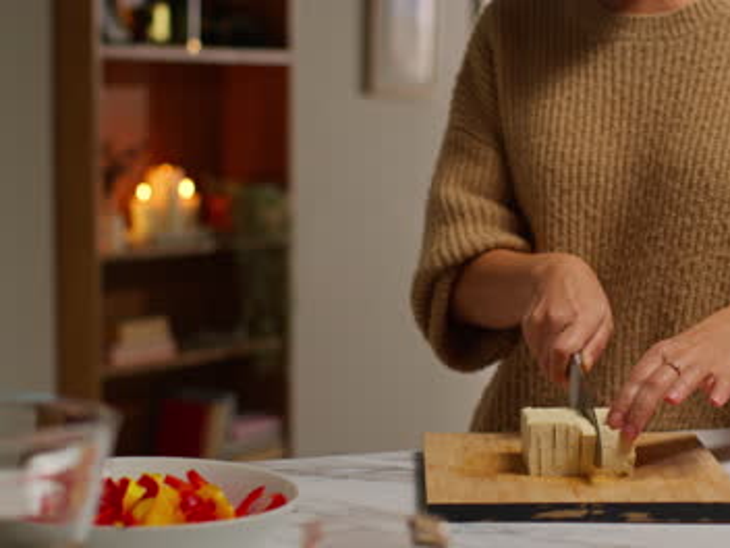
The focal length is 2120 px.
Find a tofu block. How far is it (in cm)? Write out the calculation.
Pixel: (571, 443)
Edge pixels: (521, 432), (635, 457)
Size in pixels = sqrt((635 - 521)^2 + (457 - 432)^2) = 117 px
True size: about 10.1 cm
Distance from the camera = focal length * true size / size in pixels = 2120 * 10.1 / 117 = 183.0 cm
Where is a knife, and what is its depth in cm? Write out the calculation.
Pixel: (583, 397)
Edge pixels: (573, 355), (600, 463)
Size in pixels = sqrt((600 - 573)^2 + (463 - 355)^2) = 111 px
True size: about 10.0 cm
Distance from the camera = focal length * true size / size in pixels = 2120 * 10.0 / 111 = 191.0 cm
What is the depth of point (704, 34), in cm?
219.6
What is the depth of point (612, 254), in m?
2.216
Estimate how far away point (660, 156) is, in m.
2.182
